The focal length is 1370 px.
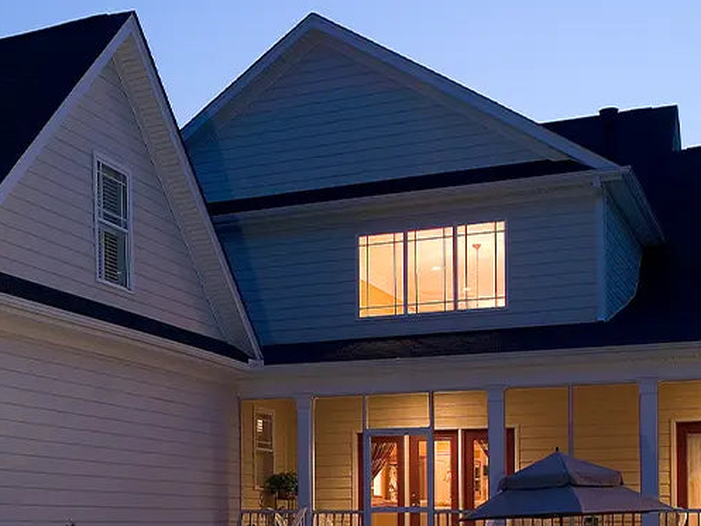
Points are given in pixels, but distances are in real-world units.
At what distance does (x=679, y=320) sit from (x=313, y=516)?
561cm

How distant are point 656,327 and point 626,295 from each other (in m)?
2.07

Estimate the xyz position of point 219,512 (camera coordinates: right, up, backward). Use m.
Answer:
(-1.85, -3.54, -19.24)

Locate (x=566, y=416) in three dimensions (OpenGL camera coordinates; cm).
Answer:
(332, -240, -2177)

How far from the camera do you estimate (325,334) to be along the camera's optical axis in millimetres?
21143

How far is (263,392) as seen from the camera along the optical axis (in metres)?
20.3

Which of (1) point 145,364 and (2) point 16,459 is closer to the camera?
(2) point 16,459

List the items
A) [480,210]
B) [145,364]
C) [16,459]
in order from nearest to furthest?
[16,459]
[145,364]
[480,210]

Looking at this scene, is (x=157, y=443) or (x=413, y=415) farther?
(x=413, y=415)

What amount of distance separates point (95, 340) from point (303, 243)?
21.1ft

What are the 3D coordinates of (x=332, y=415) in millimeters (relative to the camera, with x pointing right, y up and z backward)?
(-303, -2501, -22551)

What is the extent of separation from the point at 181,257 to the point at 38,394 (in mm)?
4500

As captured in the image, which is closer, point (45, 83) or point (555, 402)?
point (45, 83)

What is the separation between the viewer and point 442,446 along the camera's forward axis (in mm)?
22655

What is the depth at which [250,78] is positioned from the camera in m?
22.1

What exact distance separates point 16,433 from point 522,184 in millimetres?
8778

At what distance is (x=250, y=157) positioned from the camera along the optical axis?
879 inches

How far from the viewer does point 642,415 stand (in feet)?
61.3

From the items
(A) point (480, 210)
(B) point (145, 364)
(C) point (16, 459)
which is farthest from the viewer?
(A) point (480, 210)

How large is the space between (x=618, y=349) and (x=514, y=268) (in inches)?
97.5

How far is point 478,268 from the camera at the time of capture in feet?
67.8

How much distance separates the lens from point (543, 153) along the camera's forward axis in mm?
20430

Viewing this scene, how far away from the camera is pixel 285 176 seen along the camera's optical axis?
72.4ft
